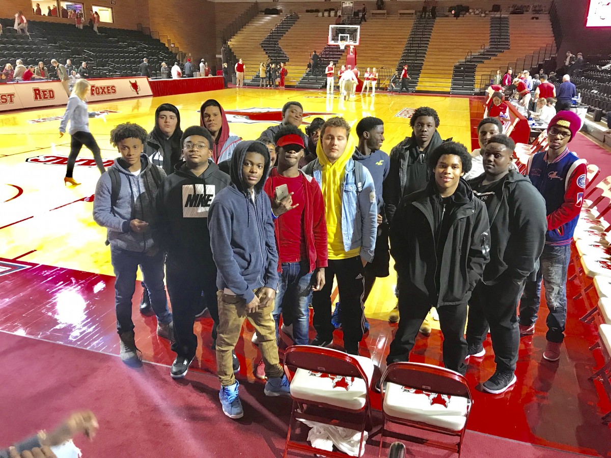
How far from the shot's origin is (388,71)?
91.1ft

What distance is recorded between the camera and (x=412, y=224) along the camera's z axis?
100 inches

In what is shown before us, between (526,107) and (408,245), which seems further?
(526,107)

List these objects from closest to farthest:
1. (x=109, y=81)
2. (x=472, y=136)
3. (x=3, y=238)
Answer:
1. (x=3, y=238)
2. (x=472, y=136)
3. (x=109, y=81)

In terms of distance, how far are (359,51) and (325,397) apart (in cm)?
3073

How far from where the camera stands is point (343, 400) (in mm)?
2258

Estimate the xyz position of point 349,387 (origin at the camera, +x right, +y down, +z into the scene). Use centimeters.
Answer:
(23, 84, 232)

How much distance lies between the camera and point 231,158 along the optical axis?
253 centimetres

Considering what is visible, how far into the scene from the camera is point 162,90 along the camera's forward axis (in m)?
21.0

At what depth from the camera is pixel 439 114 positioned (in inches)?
613

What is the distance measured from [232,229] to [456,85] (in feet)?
82.3

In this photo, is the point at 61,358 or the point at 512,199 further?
the point at 61,358

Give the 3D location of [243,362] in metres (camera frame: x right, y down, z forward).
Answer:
(-0.47, 1.00, 3.29)

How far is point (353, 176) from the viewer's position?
2984 millimetres

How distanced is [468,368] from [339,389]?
138 centimetres

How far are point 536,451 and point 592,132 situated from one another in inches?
498

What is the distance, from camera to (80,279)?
452 centimetres

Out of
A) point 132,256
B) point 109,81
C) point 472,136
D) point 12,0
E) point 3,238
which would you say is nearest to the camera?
point 132,256

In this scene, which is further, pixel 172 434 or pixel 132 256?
pixel 132 256

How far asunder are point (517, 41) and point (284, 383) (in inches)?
1196

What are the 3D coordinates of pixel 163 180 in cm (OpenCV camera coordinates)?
(-93, -31, 286)

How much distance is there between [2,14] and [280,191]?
25810mm

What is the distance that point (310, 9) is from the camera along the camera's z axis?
35.0 m
